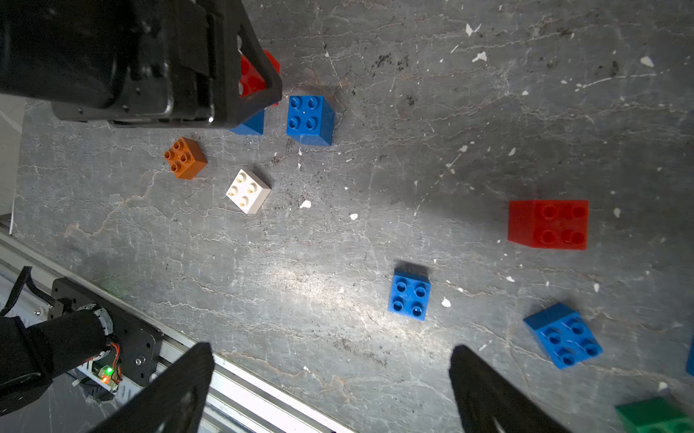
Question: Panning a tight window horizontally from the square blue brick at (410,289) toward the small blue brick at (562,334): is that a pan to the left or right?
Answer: right

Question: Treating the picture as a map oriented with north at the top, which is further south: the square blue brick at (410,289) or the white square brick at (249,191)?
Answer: the square blue brick

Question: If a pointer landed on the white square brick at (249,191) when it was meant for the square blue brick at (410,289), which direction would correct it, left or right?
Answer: right

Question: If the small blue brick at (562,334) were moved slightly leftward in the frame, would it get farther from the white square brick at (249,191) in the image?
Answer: no

